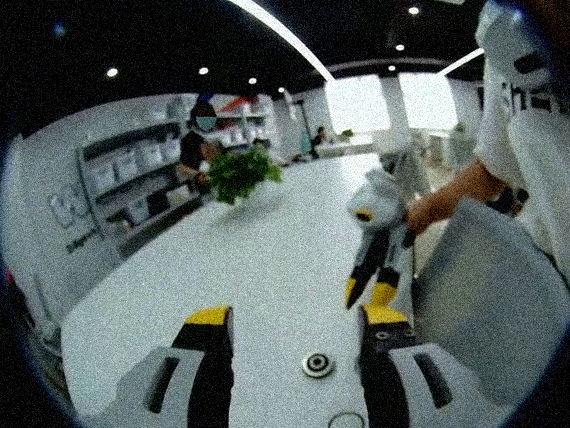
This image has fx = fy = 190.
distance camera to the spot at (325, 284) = 36.4 centimetres
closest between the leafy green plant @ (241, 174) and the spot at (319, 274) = the spot at (319, 274)
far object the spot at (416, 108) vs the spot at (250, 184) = the spot at (416, 108)
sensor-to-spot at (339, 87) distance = 412.9 centimetres
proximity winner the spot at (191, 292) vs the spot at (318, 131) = the spot at (191, 292)
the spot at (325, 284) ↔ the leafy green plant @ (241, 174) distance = 58.0 centimetres
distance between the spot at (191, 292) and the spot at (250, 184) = 50.7 centimetres
